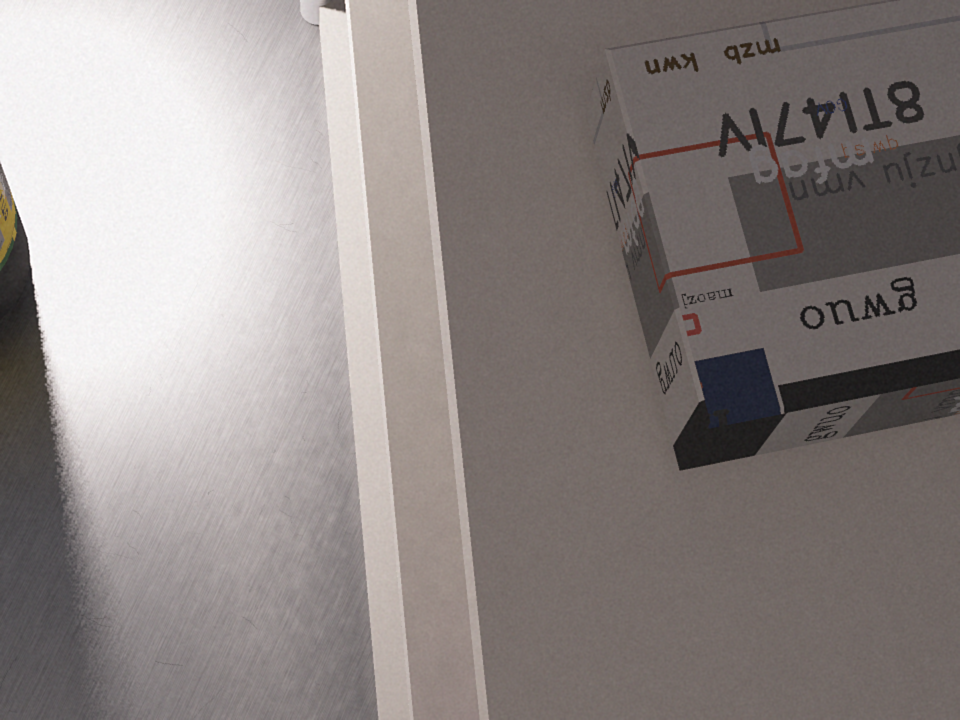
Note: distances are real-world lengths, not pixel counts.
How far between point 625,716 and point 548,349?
0.068 m

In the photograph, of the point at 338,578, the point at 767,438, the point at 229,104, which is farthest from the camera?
the point at 229,104

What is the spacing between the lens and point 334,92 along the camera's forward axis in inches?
34.69

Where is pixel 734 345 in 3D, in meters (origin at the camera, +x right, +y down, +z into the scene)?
(0.043, -0.002, 0.347)

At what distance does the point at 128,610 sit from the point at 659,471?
1.620 feet

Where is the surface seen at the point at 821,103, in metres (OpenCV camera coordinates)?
(0.060, -0.045, 0.362)

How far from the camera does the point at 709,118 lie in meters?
0.359

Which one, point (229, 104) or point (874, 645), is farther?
point (229, 104)

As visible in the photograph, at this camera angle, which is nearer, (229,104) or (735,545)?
(735,545)

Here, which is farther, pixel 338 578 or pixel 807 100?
pixel 338 578

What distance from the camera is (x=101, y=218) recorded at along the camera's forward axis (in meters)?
0.875

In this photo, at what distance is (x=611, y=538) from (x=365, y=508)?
467 millimetres

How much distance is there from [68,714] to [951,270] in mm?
539

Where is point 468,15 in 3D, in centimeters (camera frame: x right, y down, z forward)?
(-0.2, -6.6, 39.4)

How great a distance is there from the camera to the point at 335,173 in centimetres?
86.9

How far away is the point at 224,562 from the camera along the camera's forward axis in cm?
83.3

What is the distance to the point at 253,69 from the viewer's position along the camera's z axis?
2.959 ft

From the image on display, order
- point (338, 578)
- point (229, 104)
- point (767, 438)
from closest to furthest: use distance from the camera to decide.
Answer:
point (767, 438) → point (338, 578) → point (229, 104)

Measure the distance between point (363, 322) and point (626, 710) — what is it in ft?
1.660

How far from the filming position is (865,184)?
358 millimetres

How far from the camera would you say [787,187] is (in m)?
0.356

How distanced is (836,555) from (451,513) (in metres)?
0.240

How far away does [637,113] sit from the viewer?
0.359 metres
